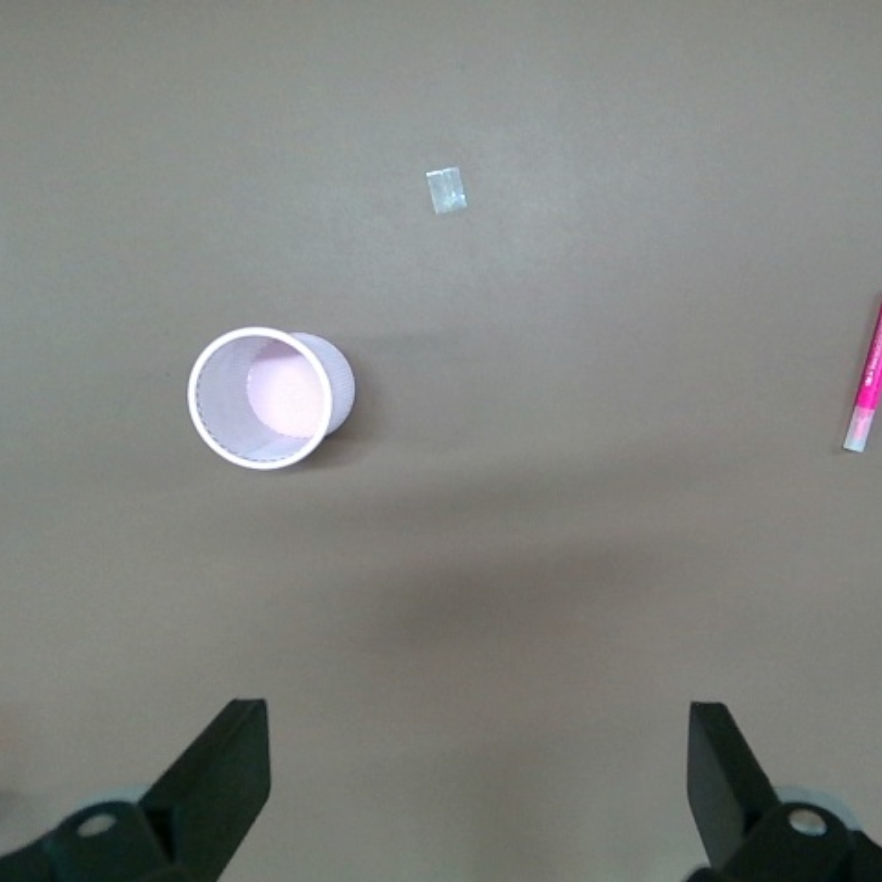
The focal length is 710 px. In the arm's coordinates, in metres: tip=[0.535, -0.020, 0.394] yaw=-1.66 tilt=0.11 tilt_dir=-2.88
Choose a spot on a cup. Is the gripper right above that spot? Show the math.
Cup: at (272, 390)
Where the gripper would land: (492, 429)
Gap right in the image ≈ -0.165 m
Gap up in the image ≈ 0.035 m
Image right, in the arm's axes = (cos(yaw), sin(yaw)) = (cos(-1.66), sin(-1.66)) = (-0.089, -0.996)
Image up, in the arm's axes = (-sin(yaw), cos(yaw)) = (0.996, -0.089)
Move = gap right × image right + gap up × image up = -0.165 × (-0.089, -0.996) + 0.035 × (0.996, -0.089) = (0.050, 0.161) m
Target = tip + move = (0.535, -0.020) + (0.050, 0.161) = (0.585, 0.141) m
Length of the move = √(0.050² + 0.161²) = 0.169 m
Lined up (within 0.02 m)? 0.169 ≥ 0.02, so no
